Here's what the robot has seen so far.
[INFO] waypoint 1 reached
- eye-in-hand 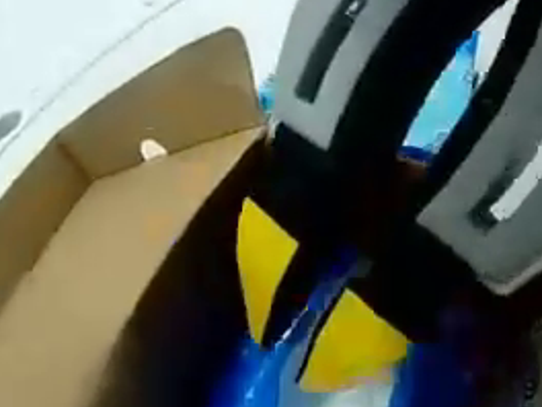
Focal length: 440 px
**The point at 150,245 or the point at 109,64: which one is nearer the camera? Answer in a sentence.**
In the comparison between the point at 150,245 and the point at 109,64, the closer to the camera is the point at 150,245.

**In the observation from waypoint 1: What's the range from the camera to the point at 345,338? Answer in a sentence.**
The camera depth at the point at 345,338 is 9.7 cm.

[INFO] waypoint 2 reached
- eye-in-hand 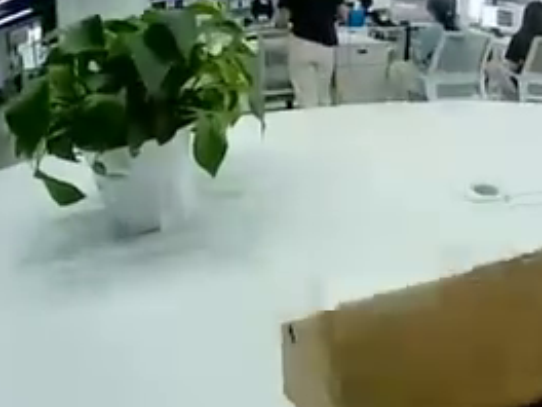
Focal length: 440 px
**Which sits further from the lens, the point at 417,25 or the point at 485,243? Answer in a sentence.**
Of the point at 485,243 and the point at 417,25, the one farther from the camera is the point at 417,25.

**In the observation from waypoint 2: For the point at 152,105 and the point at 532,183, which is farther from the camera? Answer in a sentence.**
Of the point at 152,105 and the point at 532,183, the one farther from the camera is the point at 532,183.

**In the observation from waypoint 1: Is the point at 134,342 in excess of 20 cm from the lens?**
No.

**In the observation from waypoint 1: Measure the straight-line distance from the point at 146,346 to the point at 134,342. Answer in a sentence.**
Measured point to point, the point at 146,346 and the point at 134,342 are 0.5 cm apart.

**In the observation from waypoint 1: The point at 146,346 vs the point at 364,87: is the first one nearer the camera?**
No.

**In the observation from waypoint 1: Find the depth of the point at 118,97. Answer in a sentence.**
From the look of it, the point at 118,97 is 19.2 cm from the camera.

